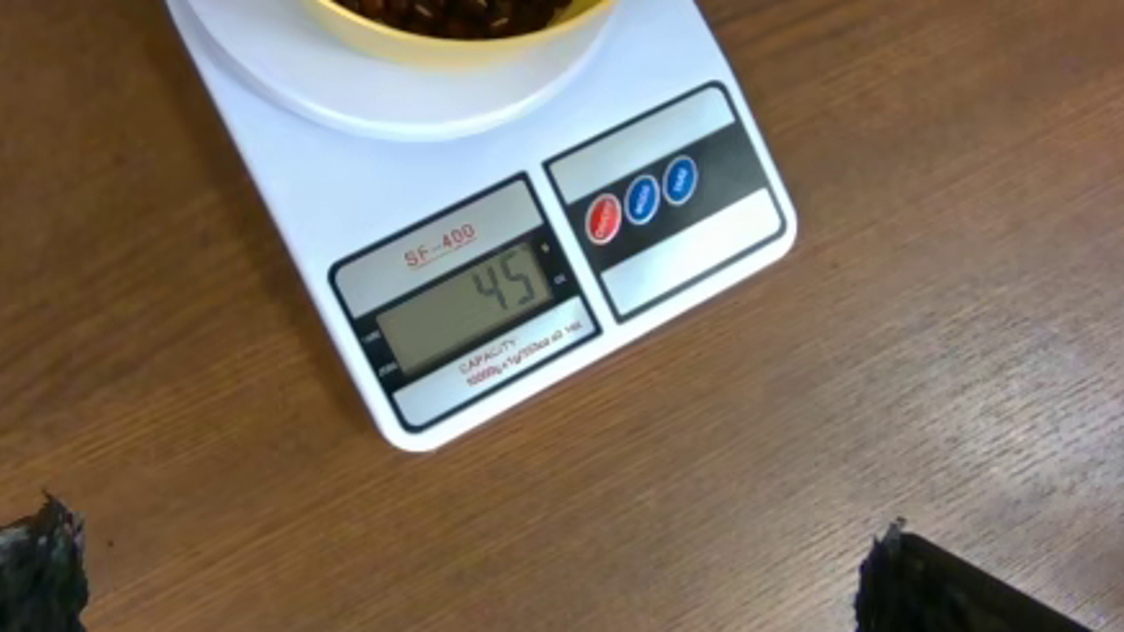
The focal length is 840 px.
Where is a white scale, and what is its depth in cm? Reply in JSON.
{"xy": [527, 199], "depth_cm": 25.7}
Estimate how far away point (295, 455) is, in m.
0.26
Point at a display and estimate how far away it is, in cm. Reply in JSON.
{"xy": [498, 290], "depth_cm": 25.5}
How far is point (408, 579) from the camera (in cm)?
25.7
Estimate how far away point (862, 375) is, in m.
0.29
